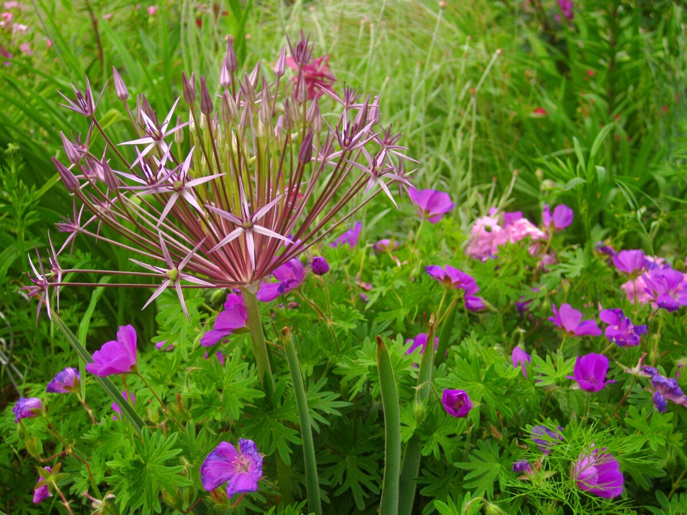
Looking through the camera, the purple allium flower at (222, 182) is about forty-two centimetres away.
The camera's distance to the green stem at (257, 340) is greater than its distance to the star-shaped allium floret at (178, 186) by six centimetres.
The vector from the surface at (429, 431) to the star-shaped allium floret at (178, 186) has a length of nineteen centimetres.
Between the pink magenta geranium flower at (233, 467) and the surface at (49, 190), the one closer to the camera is the pink magenta geranium flower at (233, 467).
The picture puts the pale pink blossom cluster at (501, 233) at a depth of seventy-three centimetres.
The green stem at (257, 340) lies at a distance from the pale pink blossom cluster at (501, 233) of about thirty-four centimetres.
